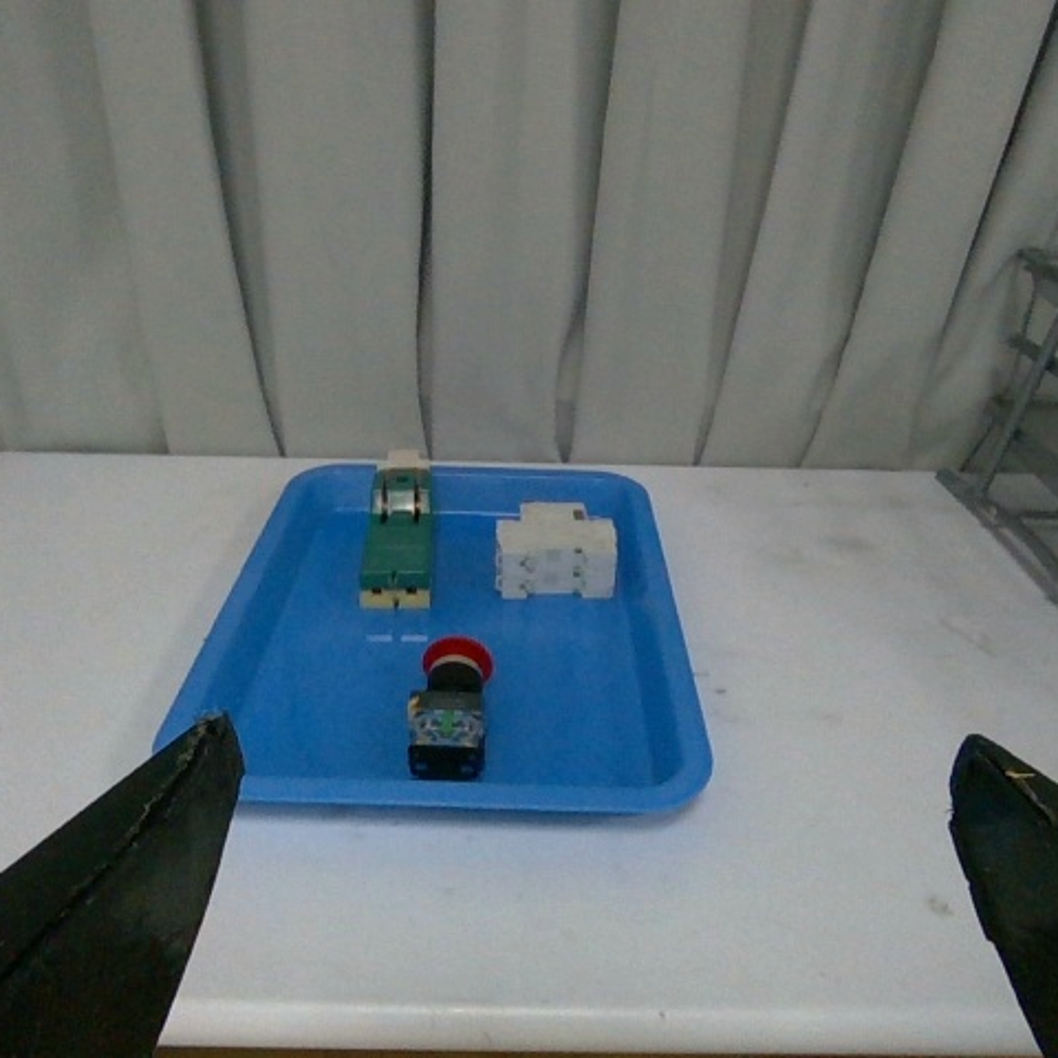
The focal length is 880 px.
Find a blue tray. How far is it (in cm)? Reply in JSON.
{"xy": [314, 673], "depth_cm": 50.8}
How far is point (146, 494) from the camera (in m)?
0.696
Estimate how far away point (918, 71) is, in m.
0.569
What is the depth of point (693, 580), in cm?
59.9
